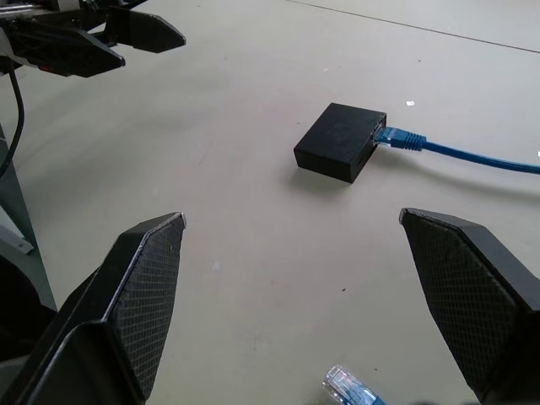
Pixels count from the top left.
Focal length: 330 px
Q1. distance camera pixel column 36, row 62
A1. Looks like 23.5cm.

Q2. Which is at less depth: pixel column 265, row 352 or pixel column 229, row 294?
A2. Pixel column 265, row 352 is nearer the lens.

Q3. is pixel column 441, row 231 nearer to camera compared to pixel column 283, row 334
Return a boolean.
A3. True

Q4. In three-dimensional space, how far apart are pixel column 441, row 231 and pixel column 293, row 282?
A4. 12.9cm

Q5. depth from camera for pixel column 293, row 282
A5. It's roughly 20.0cm from the lens.

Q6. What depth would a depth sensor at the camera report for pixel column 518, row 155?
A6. Looks like 21.0cm.

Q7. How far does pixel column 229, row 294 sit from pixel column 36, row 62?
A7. Around 21.4cm, point to point.

